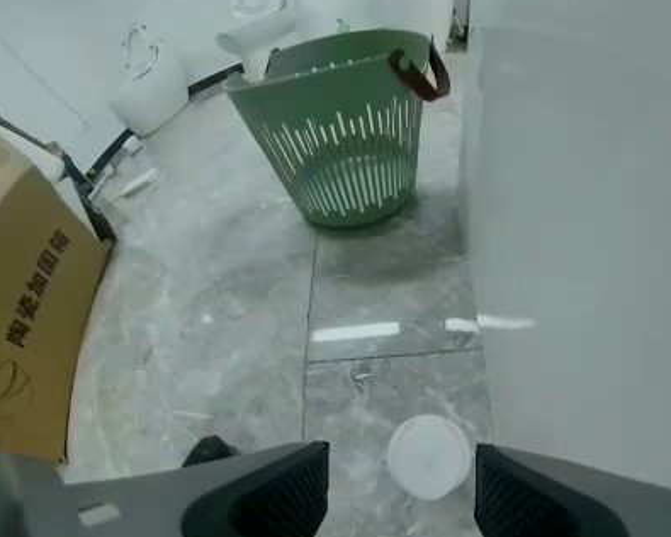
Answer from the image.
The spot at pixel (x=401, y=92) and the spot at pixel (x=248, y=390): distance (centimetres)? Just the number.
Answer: 51.6
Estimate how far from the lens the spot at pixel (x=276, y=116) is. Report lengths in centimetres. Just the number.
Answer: 35.3
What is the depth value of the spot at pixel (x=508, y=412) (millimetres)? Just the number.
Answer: 209
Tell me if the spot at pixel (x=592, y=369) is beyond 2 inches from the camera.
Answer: yes
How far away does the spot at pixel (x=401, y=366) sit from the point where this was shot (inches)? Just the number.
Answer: 14.1
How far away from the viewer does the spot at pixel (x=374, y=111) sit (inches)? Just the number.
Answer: 13.4
